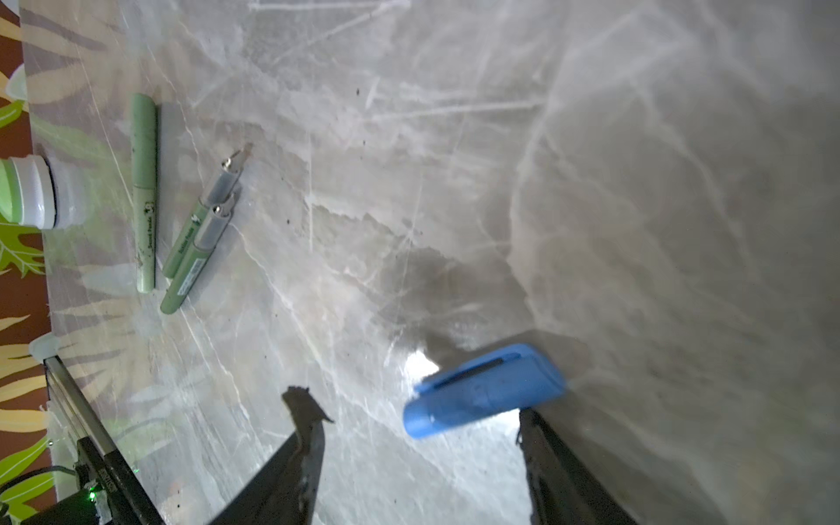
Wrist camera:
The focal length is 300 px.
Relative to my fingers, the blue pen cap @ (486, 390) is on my right.
